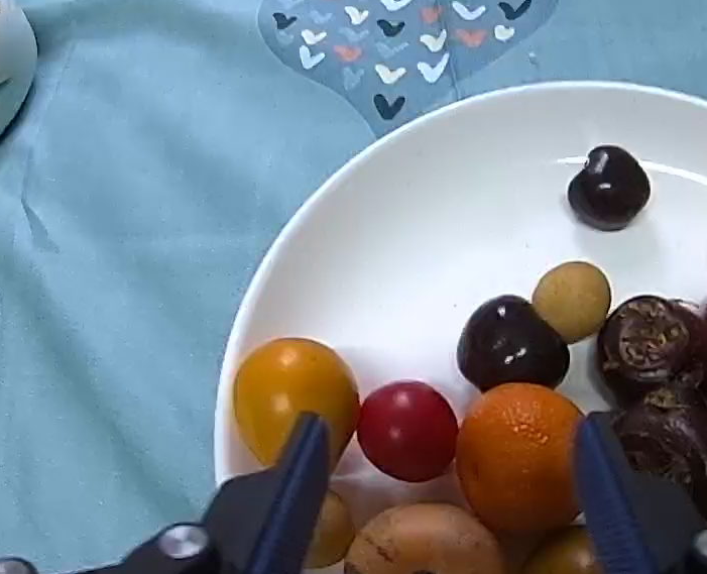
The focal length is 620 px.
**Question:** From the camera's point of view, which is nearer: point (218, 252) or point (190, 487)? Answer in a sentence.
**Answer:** Point (218, 252) and point (190, 487) differ in depth, and the closer of them is point (190, 487).

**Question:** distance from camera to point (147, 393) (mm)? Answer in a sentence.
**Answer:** Point (147, 393) appears at a camera distance of 230 mm.

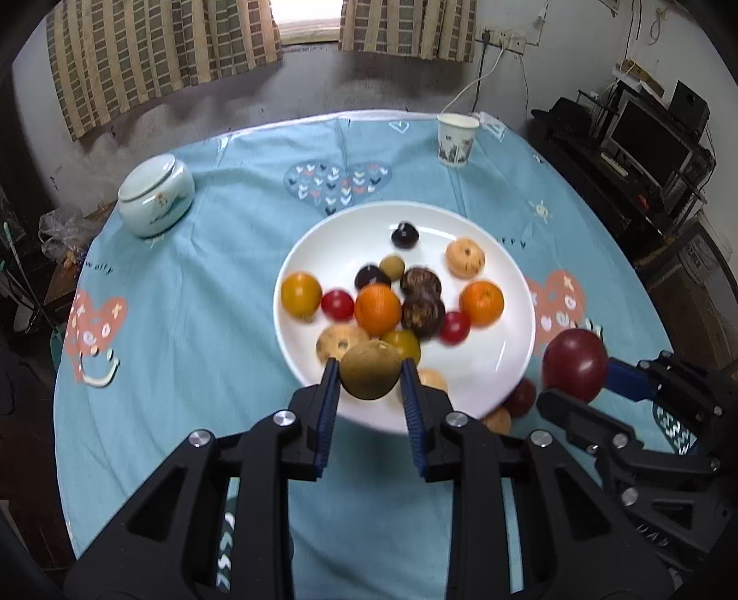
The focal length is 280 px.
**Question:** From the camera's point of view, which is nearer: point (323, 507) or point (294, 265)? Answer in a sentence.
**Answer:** Point (323, 507) and point (294, 265) differ in depth, and the closer of them is point (323, 507).

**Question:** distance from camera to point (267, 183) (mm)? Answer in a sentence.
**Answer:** Point (267, 183) appears at a camera distance of 390 mm.

